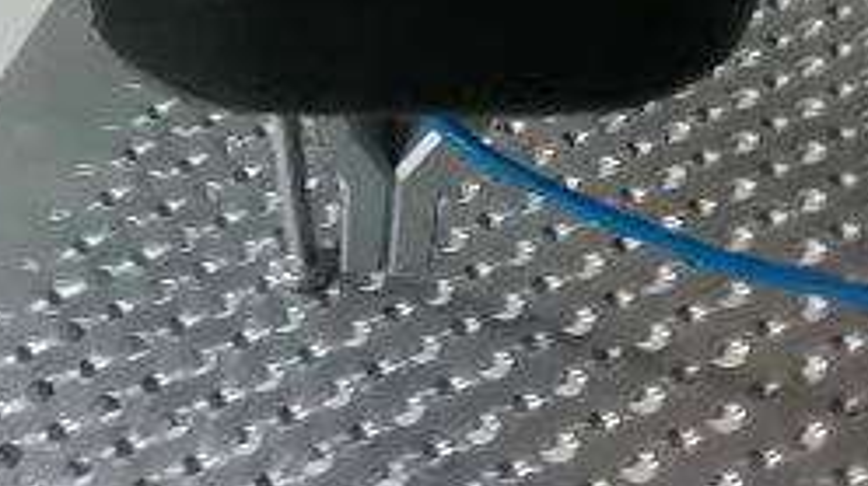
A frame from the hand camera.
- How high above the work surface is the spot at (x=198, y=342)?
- approx. 0.0 cm
